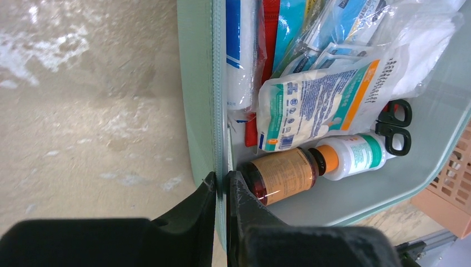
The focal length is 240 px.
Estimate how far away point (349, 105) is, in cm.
20.6
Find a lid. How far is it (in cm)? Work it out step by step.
Location: (327, 151)
Edge pixels: (324, 145), (333, 169)
Span in pixels = √((333 − 324)² + (169 − 145)²) = 26 px
True span ≈ 2.6 cm
Distance = focal length × true span ÷ span in pixels = 240 × 2.6 ÷ 26 = 24.0 cm
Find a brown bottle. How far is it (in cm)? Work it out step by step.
Location: (281, 173)
Edge pixels: (276, 152), (293, 194)
Span in pixels = √((293 − 276)² + (194 − 152)²) = 45 px
True span ≈ 4.1 cm
Distance = focal length × true span ÷ span in pixels = 240 × 4.1 ÷ 45 = 21.9 cm
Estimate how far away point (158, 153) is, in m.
0.207
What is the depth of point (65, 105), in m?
0.163
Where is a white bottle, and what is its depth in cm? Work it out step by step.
Location: (355, 155)
Edge pixels: (351, 136), (361, 172)
Span in pixels = √((361 − 351)² + (172 − 136)²) = 37 px
True span ≈ 3.9 cm
Distance = focal length × true span ÷ span in pixels = 240 × 3.9 ÷ 37 = 25.3 cm
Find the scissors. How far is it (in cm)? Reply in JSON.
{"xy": [390, 125], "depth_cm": 25.3}
